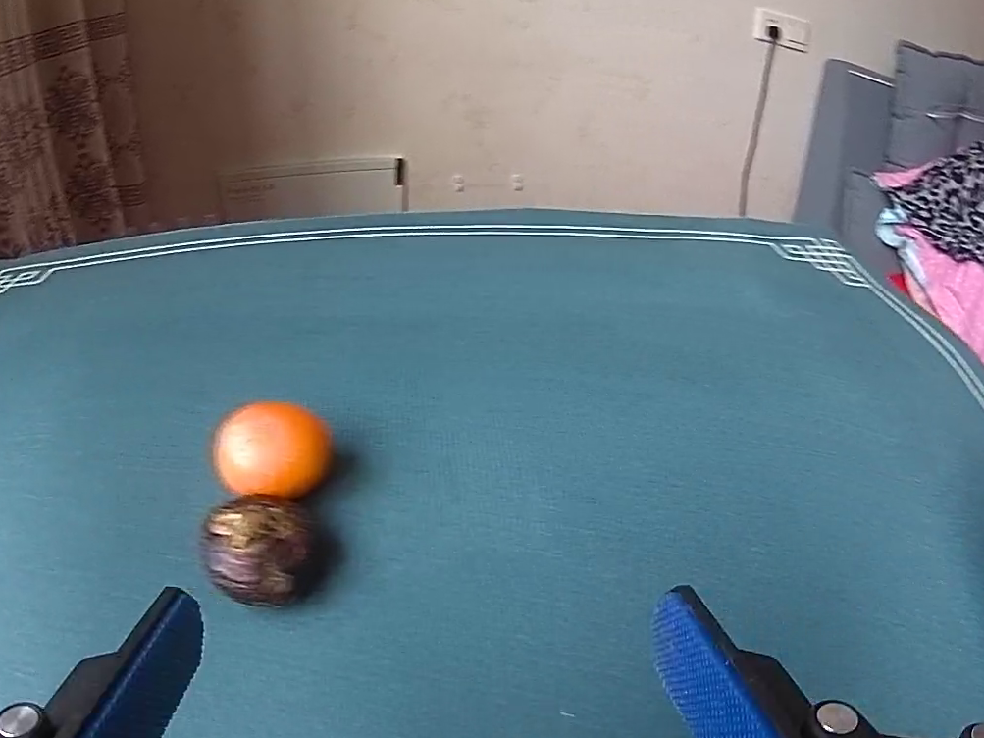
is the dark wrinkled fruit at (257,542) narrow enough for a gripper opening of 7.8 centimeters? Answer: Yes
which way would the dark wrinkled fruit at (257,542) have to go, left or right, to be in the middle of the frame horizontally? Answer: Right
